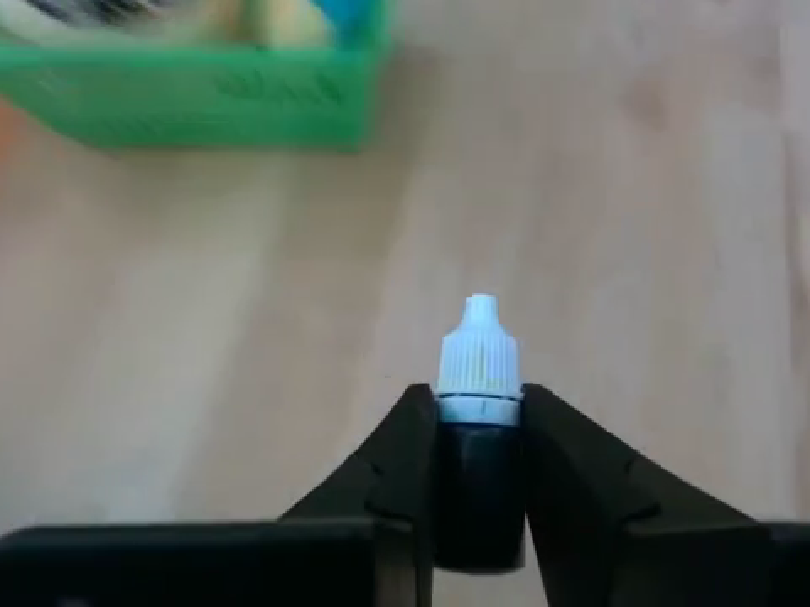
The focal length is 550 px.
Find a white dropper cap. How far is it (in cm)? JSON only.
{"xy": [480, 344], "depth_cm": 9.9}
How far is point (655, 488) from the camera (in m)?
0.065
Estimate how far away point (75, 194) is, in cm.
21.7
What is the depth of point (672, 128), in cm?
21.8
